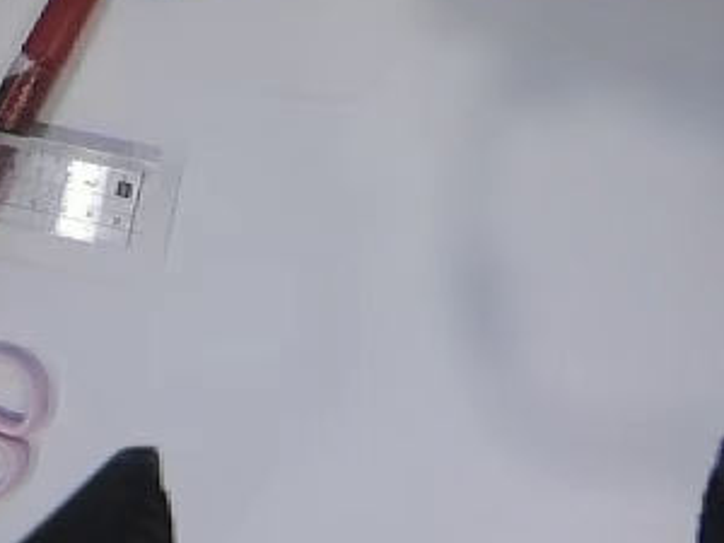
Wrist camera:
Input: Depth estimate for pixel (104, 493), please.
Output: 10.8 cm
Input: Looking at this photo, what's the depth of pixel (283, 290)?
Output: 39.8 cm
Input: distance camera pixel (59, 252)
Output: 41.8 cm
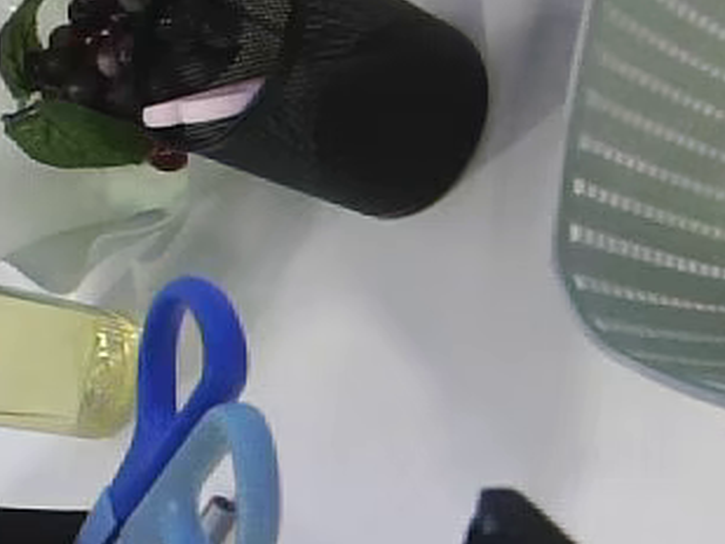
Input: Depth estimate for pixel (118, 371), please.
Output: 52.8 cm
Input: Looking at this photo, what's the depth of pixel (329, 198)?
Output: 41.5 cm
Input: distance camera pixel (493, 22)
Output: 43.0 cm
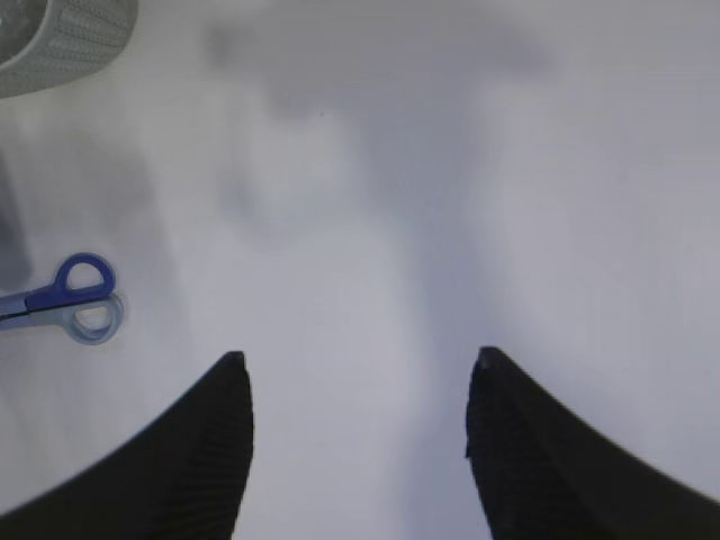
Input: Depth estimate for pixel (534, 431), please.
Output: 8.4 cm
Input: Looking at this photo, what's the depth of pixel (252, 344)?
Output: 32.5 cm
Input: distance camera pixel (597, 19)
Output: 28.7 cm
